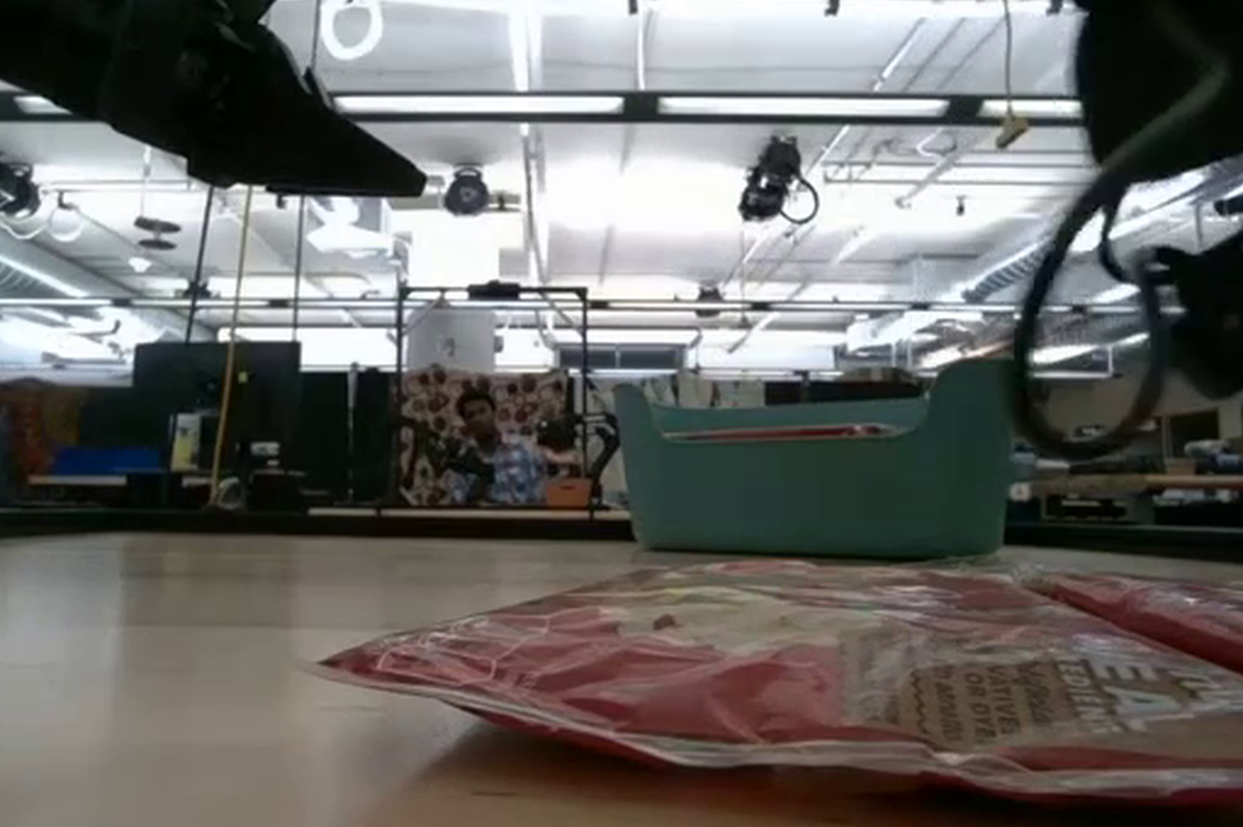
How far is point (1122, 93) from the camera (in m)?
0.24
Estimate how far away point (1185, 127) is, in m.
0.23
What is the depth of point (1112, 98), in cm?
24.7
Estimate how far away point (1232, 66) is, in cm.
22.0
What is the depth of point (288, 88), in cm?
31.7
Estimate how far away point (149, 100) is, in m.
0.26
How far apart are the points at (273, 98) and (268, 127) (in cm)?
1.2
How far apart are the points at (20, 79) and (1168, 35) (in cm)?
41.2
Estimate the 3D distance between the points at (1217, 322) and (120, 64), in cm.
36.7
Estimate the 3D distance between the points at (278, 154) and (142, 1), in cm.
7.6
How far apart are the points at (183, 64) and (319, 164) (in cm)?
7.3
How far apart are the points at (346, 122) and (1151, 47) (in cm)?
27.8
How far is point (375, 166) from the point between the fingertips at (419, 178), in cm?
2.6
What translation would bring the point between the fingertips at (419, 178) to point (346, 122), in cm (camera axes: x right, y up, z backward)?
-2.5, 1.4, 2.9
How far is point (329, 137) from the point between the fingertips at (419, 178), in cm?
4.4
